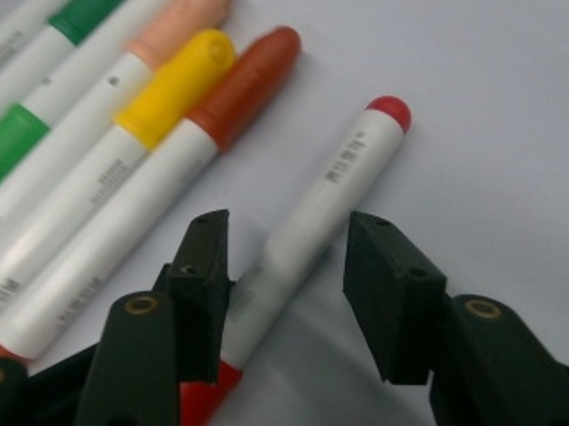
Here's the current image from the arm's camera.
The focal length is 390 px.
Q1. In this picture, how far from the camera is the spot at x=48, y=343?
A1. 0.103 m.

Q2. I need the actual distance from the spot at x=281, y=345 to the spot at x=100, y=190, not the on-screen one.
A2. 0.071 m.

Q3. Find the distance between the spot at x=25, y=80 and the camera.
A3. 0.124 m.

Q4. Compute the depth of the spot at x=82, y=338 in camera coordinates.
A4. 0.110 m.

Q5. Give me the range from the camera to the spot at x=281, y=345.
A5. 0.110 m.

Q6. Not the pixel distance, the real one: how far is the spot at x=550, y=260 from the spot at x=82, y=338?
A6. 0.139 m.

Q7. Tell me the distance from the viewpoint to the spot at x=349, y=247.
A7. 0.105 m.

